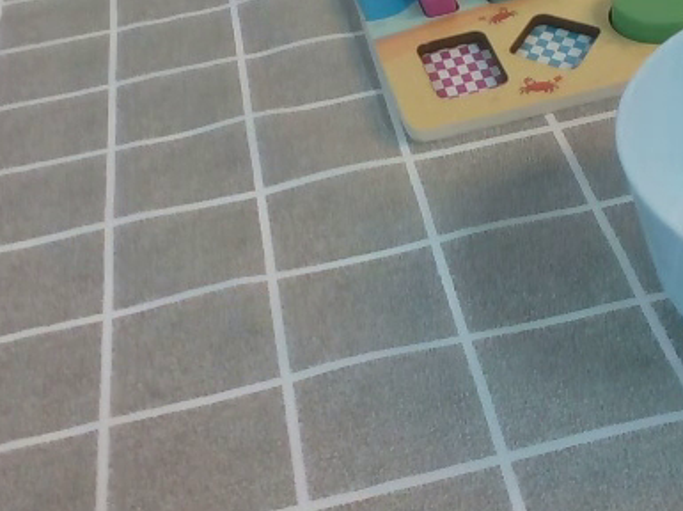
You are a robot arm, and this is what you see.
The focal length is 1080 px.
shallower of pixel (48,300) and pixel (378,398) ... Pixel (378,398).
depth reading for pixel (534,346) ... 275mm.
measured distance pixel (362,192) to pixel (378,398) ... 80mm.
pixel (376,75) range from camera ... 372mm.
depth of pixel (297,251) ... 315mm.
